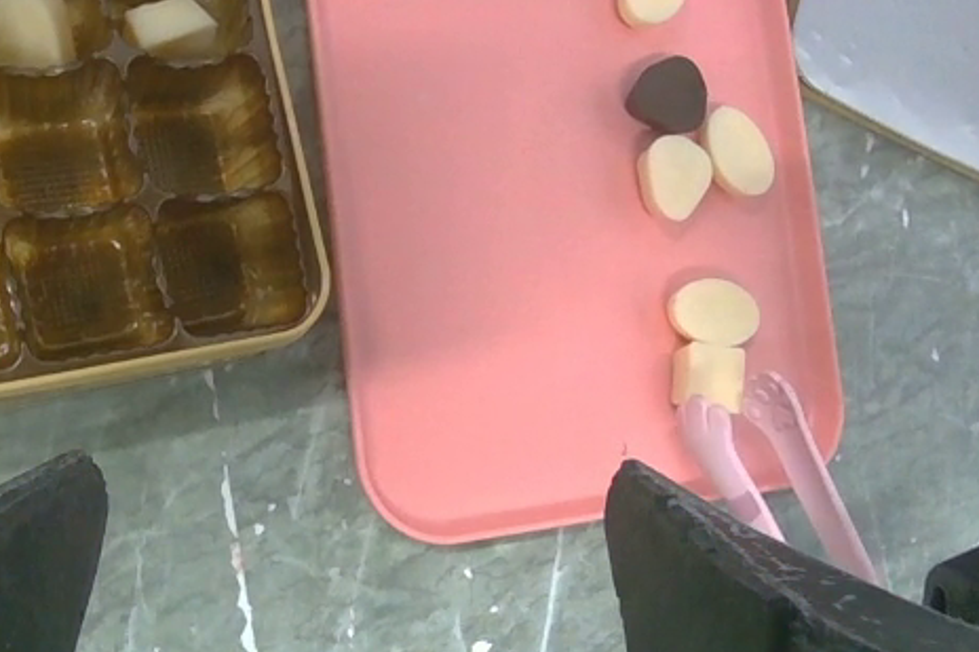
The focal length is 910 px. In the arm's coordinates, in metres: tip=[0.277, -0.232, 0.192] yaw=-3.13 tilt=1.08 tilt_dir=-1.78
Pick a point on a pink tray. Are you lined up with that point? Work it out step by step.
Pink tray: pixel (511, 269)
Spot straight below the gripper: (175, 483)
Gap right in the picture ≈ 0.125 m
Gap up in the picture ≈ 0.086 m
Picture right, in the arm's axes = (cos(yaw), sin(yaw)) = (cos(-3.13), sin(-3.13)) = (-1.000, -0.012)
Picture up, in the arm's axes = (-sin(yaw), cos(yaw)) = (0.012, -1.000)
Move = gap right × picture right + gap up × picture up = 0.125 × (-1.000, -0.012) + 0.086 × (0.012, -1.000) = (-0.124, -0.087) m
Target = tip + move = (0.277, -0.232) + (-0.124, -0.087) = (0.153, -0.319) m
Length of the move = √((-0.124)² + (-0.087)²) = 0.151 m
Lined up (within 0.02 m)? 0.151 ≥ 0.02, so no
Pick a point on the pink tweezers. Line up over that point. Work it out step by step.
Pink tweezers: pixel (773, 406)
Spot straight below the gripper: (175, 483)
Gap right in the picture ≈ 0.248 m
Gap up in the picture ≈ 0.037 m
Picture right, in the arm's axes = (cos(yaw), sin(yaw)) = (cos(-3.13), sin(-3.13)) = (-1.000, -0.012)
Picture up, in the arm's axes = (-sin(yaw), cos(yaw)) = (0.012, -1.000)
Move = gap right × picture right + gap up × picture up = 0.248 × (-1.000, -0.012) + 0.037 × (0.012, -1.000) = (-0.248, -0.040) m
Target = tip + move = (0.277, -0.232) + (-0.248, -0.040) = (0.029, -0.272) m
Length of the move = √((-0.248)² + (-0.040)²) = 0.251 m
Lined up already (within 0.02 m)? 0.251 ≥ 0.02, so no
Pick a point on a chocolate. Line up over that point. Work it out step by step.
Chocolate: pixel (667, 100)
Spot straight below the gripper: (175, 483)
Gap right in the picture ≈ 0.186 m
Gap up in the picture ≈ 0.159 m
Picture right, in the arm's axes = (cos(yaw), sin(yaw)) = (cos(-3.13), sin(-3.13)) = (-1.000, -0.012)
Picture up, in the arm's axes = (-sin(yaw), cos(yaw)) = (0.012, -1.000)
Move = gap right × picture right + gap up × picture up = 0.186 × (-1.000, -0.012) + 0.159 × (0.012, -1.000) = (-0.184, -0.161) m
Target = tip + move = (0.277, -0.232) + (-0.184, -0.161) = (0.093, -0.393) m
Length of the move = √((-0.184)² + (-0.161)²) = 0.244 m
Lined up already (within 0.02 m)? 0.244 ≥ 0.02, so no
